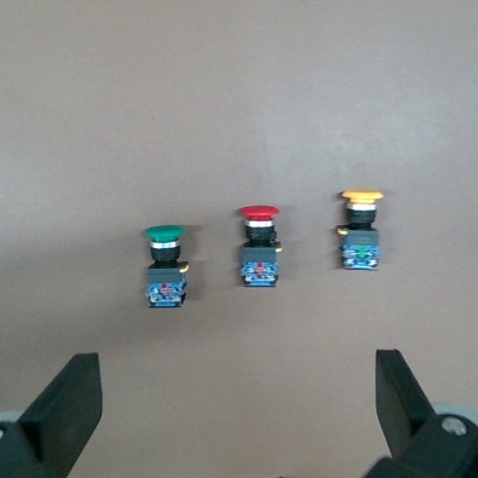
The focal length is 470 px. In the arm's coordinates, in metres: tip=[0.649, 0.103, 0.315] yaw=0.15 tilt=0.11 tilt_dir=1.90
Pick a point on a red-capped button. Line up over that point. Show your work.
Red-capped button: pixel (254, 212)
Spot straight below the gripper: (261, 250)
Gap right in the picture ≈ -0.007 m
Gap up in the picture ≈ 0.036 m
Picture right, in the arm's axes = (cos(yaw), sin(yaw)) = (cos(0.15), sin(0.15)) = (0.989, 0.149)
Picture up, in the arm's axes = (-sin(yaw), cos(yaw)) = (-0.149, 0.989)
Move = gap right × picture right + gap up × picture up = -0.007 × (0.989, 0.149) + 0.036 × (-0.149, 0.989) = (-0.012, 0.035) m
New position = tip + move = (0.649, 0.103) + (-0.012, 0.035) = (0.637, 0.138) m
Distance to move = √((-0.012)² + 0.035²) = 0.037 m
Already lined up (within 0.02 m)? 0.037 ≥ 0.02, so no
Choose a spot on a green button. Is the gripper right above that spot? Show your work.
Green button: pixel (162, 235)
Spot straight below the gripper: (261, 250)
Gap right in the picture ≈ -0.096 m
Gap up in the picture ≈ 0.015 m
Picture right, in the arm's axes = (cos(yaw), sin(yaw)) = (cos(0.15), sin(0.15)) = (0.989, 0.149)
Picture up, in the arm's axes = (-sin(yaw), cos(yaw)) = (-0.149, 0.989)
Move = gap right × picture right + gap up × picture up = -0.096 × (0.989, 0.149) + 0.015 × (-0.149, 0.989) = (-0.097, 0.001) m
New position = tip + move = (0.649, 0.103) + (-0.097, 0.001) = (0.552, 0.104) m
Distance to move = √((-0.097)² + 0.001²) = 0.097 m
Lined up (within 0.02 m)? 0.097 ≥ 0.02, so no
